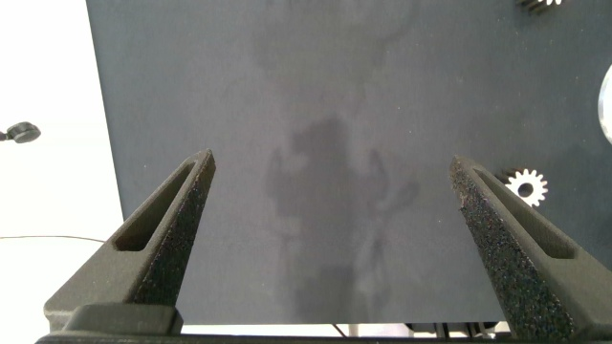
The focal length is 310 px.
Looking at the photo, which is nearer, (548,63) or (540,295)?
(540,295)

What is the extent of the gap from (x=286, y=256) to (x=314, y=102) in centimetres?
17.6

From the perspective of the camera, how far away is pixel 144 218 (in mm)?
88

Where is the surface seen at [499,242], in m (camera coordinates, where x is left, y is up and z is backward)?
(-0.057, -0.021, -0.090)

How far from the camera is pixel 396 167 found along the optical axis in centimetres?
33.4

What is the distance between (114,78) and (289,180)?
220mm

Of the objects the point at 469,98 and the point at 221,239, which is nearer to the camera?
the point at 469,98

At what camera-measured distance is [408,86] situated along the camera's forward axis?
319 millimetres

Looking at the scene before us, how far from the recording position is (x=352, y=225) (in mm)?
348

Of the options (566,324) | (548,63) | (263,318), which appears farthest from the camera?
(263,318)

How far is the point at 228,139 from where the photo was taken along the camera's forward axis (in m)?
0.339

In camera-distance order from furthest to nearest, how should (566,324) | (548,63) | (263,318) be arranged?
1. (263,318)
2. (548,63)
3. (566,324)

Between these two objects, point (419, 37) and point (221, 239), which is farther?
point (221, 239)

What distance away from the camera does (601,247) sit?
1.092 ft

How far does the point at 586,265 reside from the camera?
7.5cm

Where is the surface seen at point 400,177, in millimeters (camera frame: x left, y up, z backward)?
(-102, -6, -335)

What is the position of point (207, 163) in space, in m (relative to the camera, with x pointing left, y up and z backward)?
(0.037, 0.003, -0.117)

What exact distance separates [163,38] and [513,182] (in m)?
0.387

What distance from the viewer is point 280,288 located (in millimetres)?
364

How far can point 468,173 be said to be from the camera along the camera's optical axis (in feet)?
0.361

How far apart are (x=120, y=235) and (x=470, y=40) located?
0.345 m

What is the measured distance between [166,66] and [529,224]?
34.4 cm

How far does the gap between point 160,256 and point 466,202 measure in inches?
3.99
